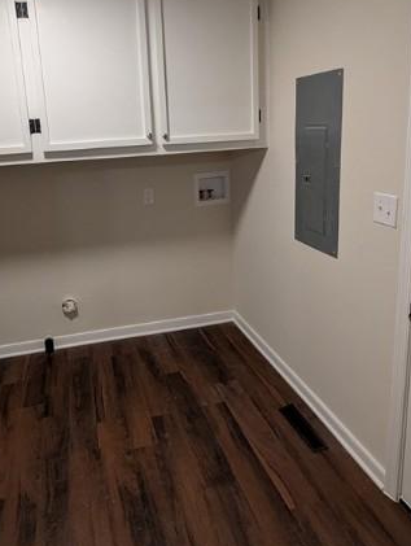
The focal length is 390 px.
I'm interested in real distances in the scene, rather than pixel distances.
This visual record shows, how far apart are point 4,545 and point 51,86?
2024 millimetres

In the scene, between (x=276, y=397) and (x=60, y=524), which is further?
(x=276, y=397)

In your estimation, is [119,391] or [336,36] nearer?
[336,36]

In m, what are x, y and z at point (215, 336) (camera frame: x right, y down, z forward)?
(0.06, 0.44, 3.09)

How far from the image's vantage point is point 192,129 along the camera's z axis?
219cm

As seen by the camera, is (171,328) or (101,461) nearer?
(101,461)

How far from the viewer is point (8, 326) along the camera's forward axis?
2733mm

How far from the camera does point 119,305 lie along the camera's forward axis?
9.72 ft

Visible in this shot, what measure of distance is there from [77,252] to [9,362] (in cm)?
89

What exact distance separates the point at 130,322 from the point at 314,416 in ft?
4.61

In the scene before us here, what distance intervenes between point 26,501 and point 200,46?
2.38 meters

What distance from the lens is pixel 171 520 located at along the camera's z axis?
1.74 m

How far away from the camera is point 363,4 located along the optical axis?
146 cm

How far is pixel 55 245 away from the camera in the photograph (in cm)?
264

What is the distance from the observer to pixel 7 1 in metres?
1.67

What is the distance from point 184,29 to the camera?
1987mm

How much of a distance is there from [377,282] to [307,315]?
61 cm

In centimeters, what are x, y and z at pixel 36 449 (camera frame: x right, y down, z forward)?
(-86, 86, 207)

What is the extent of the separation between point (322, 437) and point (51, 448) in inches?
53.3

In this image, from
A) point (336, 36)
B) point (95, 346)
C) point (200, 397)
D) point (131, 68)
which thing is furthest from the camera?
point (95, 346)

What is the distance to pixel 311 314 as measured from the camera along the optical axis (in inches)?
88.5

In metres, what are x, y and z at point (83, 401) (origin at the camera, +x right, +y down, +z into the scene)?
(-0.74, 0.73, 2.41)

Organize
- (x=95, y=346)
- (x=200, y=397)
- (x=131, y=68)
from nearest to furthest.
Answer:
(x=131, y=68) → (x=200, y=397) → (x=95, y=346)
